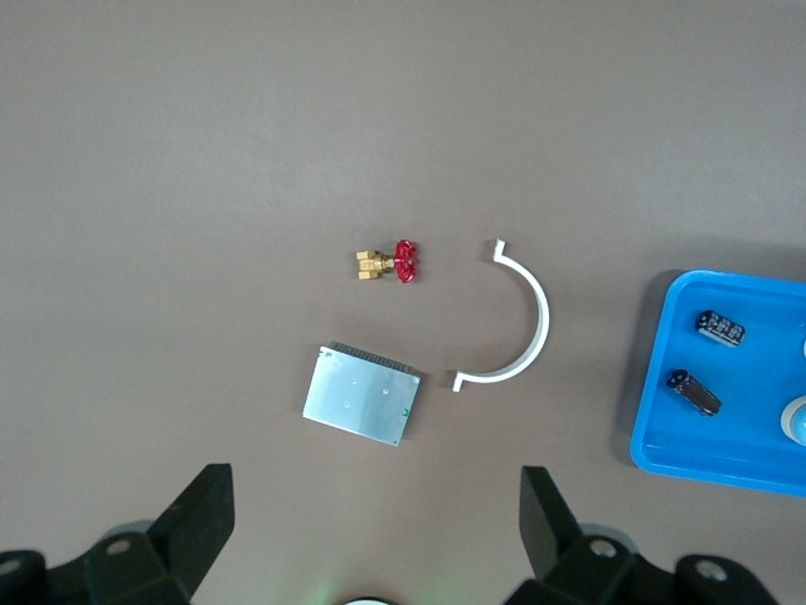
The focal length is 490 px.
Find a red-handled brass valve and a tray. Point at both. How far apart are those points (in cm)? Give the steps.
Red-handled brass valve: at (373, 264), depth ≈ 59.9 cm
Tray: at (739, 448), depth ≈ 63.4 cm
Gap in the image plane ≈ 53.3 cm
Depth gap = 63.4 − 59.9 = 3.5 cm
Straight-line distance = √(gap in the image plane² + depth gap²) = √(53.3² + 3.5²) = 53.4 cm
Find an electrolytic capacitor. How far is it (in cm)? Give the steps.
Pixel: (681, 381)
Opposite edges: (671, 373), (717, 411)
Apparent size = √((717 − 671)² + (411 − 373)²) = 60 px
True size ≈ 7.0 cm
Distance from the camera = focal length × true size ÷ apparent size = 490 × 7.0 ÷ 60 = 57.2 cm
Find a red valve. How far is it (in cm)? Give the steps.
Pixel: (407, 259)
Opposite edges: (406, 240), (406, 282)
Apparent size = 282 − 240 = 42 px
True size ≈ 5.1 cm
Distance from the camera = focal length × true size ÷ apparent size = 490 × 5.1 ÷ 42 = 59.5 cm
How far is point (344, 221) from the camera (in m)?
0.617
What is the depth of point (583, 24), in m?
0.558
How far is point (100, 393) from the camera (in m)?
0.681
